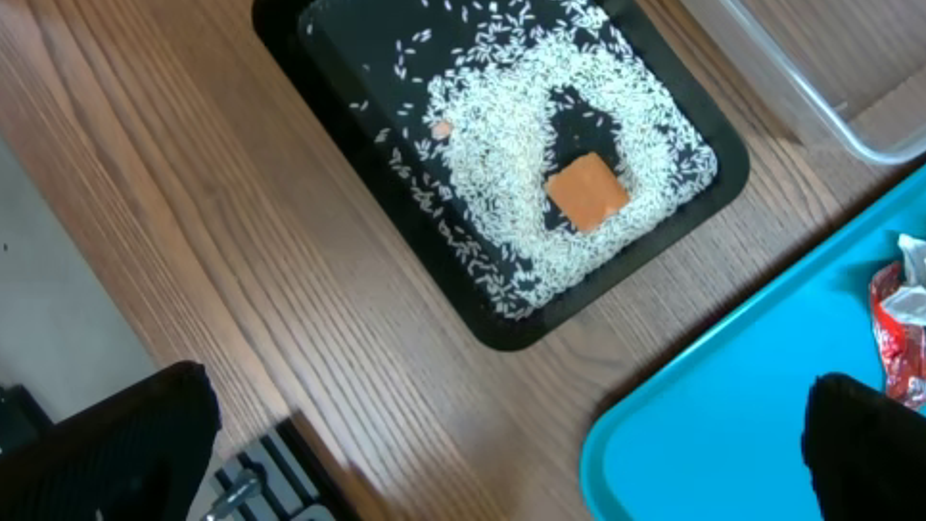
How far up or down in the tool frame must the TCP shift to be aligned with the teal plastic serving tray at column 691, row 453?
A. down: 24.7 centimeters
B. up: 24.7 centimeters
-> A.
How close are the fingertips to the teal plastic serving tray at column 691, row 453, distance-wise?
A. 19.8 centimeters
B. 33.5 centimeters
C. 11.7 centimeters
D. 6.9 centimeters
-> B.
